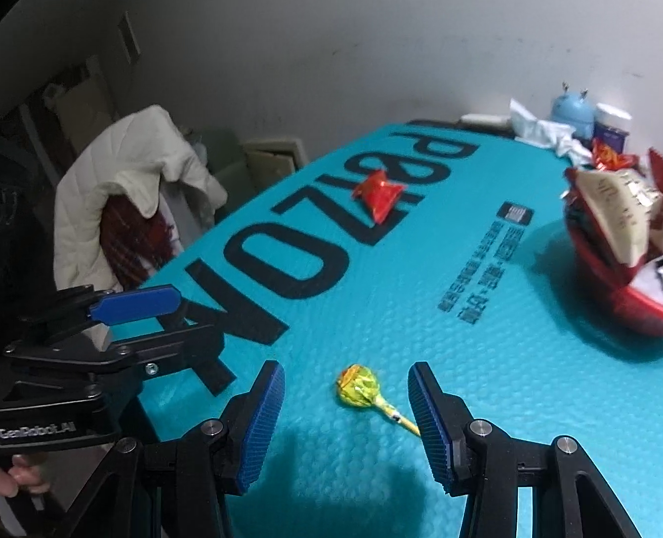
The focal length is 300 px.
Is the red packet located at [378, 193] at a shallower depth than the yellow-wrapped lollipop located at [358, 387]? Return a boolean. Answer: False
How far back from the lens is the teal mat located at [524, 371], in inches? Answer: 6.6 inches
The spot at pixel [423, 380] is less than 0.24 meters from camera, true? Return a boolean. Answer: True
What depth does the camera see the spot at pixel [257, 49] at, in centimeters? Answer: 79.2 centimeters
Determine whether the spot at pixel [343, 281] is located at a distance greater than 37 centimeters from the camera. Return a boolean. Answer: False
